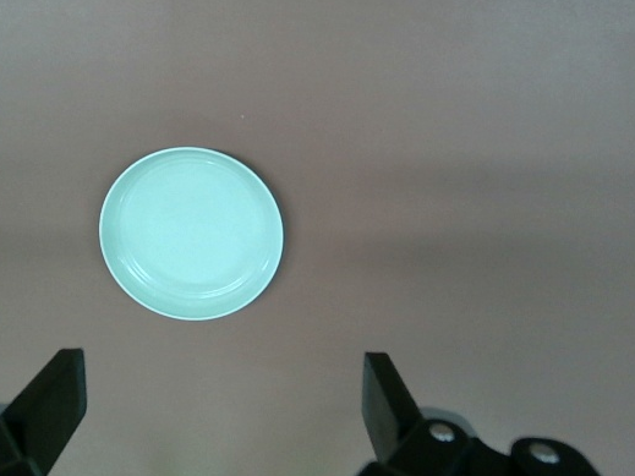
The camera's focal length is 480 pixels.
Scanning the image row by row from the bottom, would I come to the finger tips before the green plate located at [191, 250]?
yes
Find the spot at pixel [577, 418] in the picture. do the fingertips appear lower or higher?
higher
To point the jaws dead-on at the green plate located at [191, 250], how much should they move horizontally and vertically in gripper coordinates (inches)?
2.5 in left and 2.0 in down
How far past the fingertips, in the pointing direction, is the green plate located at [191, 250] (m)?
0.370 m
